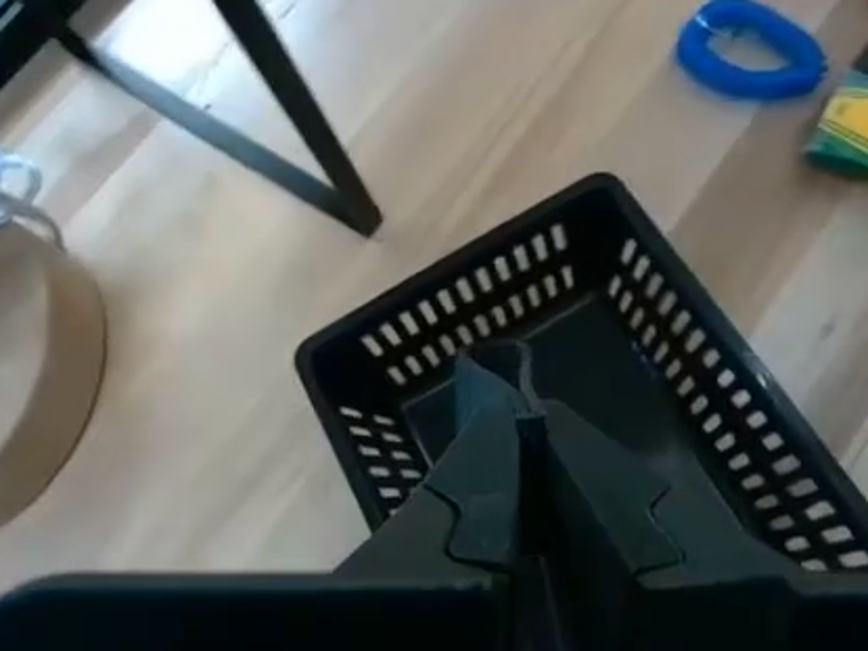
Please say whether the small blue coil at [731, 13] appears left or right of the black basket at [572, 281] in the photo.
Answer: Right.
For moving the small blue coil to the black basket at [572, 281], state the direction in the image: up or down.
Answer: Down.
